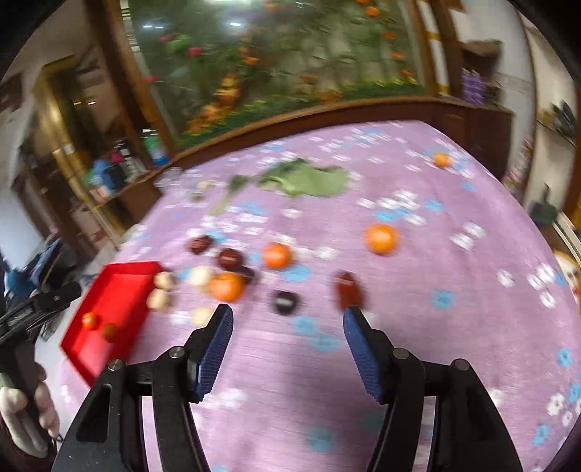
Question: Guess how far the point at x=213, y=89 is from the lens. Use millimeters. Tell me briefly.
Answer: The point at x=213, y=89 appears at a camera distance of 1075 mm.

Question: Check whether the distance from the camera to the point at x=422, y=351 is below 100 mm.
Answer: nope

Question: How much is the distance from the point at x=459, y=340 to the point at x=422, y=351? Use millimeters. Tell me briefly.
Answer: The point at x=459, y=340 and the point at x=422, y=351 are 40 mm apart.

